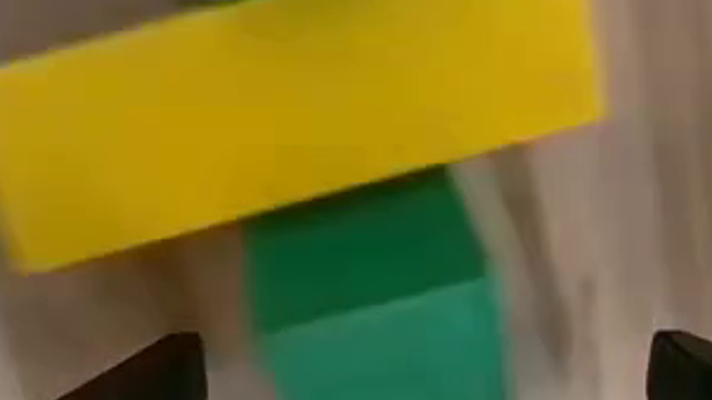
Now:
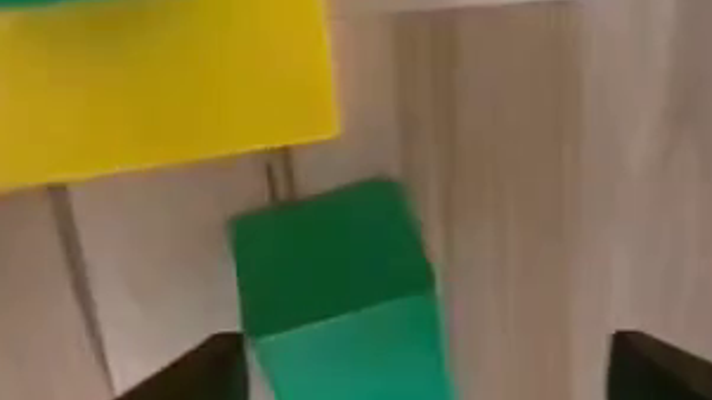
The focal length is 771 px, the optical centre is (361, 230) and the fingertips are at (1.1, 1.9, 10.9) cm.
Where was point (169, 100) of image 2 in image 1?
[399, 93]
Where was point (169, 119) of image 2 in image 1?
[399, 116]
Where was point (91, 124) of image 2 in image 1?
[310, 126]
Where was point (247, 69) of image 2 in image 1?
[488, 43]
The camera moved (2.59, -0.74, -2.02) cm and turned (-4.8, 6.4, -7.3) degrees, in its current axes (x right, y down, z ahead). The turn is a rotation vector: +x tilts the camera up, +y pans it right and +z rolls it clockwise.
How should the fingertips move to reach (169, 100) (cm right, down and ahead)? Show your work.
Match in image 1: (399, 93)
Lens distortion: small
Without the rotation = (399, 93) rotated by (4.8, -6.4, 7.3) degrees = (334, 26)
Shift in x = 334 - 169 = 165 px
Pixels from centre = 334 - 361 = -27 px
Depth = (focal length * move right - pixels from centre * move ahead) / shift = (771 * 2.59 - (-27) * (-2.02)) / 165 = (1996.89 - 54.54) / 165 = 1942.35 / 165 = 11.8 cm
Right of the camera = (x - centre x) * depth / focal length = (169 - 361) * 11.8 / 771 = -2.9 cm
Down from the camera = (y - centre y) * depth / focal length = (100 - 230) * 11.8 / 771 = -2.0 cm
Offset = (right, down, depth) - fingertips = (-2.9, -2.0, 11.8) - (1.1, 1.9, 10.9) = (-4.0, -3.9, 0.9) cm
Would the fingertips close on that exact spot? no
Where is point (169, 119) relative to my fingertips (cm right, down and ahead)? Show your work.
Match in image 1: (399, 116)
Lens distortion: small
Without the rotation = (399, 116) rotated by (4.8, -6.4, 7.3) degrees = (331, 50)
Shift in x = 331 - 169 = 162 px
Pixels from centre = 331 - 361 = -30 px
Depth = (focal length * move right - pixels from centre * move ahead) / shift = (771 * 2.59 - (-30) * (-2.02)) / 162 = (1996.89 - 60.6) / 162 = 1936.29 / 162 = 12.0 cm
Right of the camera = (x - centre x) * depth / focal length = (169 - 361) * 12.0 / 771 = -3.0 cm
Down from the camera = (y - centre y) * depth / focal length = (119 - 230) * 12.0 / 771 = -1.7 cm
Offset = (right, down, depth) - fingertips = (-3.0, -1.7, 12.0) - (1.1, 1.9, 10.9) = (-4.1, -3.6, 1.1) cm
Would the fingertips close on that exact spot? no
